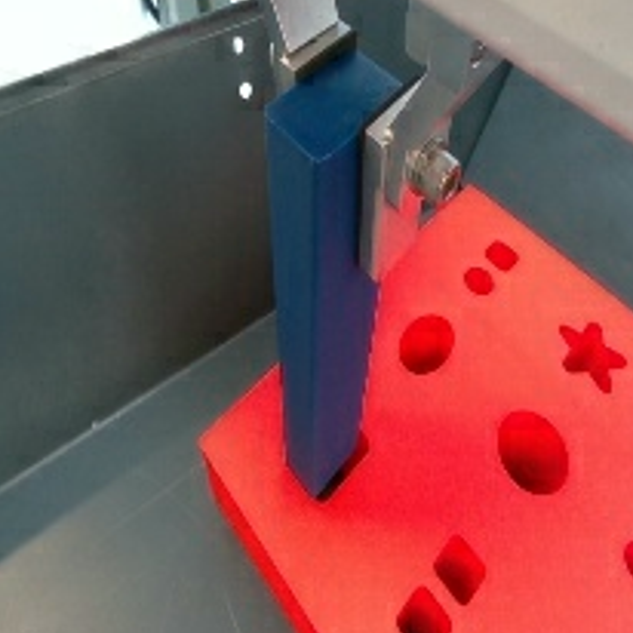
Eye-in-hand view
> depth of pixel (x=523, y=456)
Somewhere near 262 mm.
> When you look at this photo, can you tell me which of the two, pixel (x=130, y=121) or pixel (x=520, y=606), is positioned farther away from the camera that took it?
Pixel (x=130, y=121) sits farther back.
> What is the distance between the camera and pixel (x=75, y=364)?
I'd estimate 278 mm.
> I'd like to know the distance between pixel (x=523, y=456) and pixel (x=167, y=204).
Around 227 mm, point to point.
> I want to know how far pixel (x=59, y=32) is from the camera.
Estimated at 295 mm.
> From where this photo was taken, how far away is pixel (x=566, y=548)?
Around 214 mm.
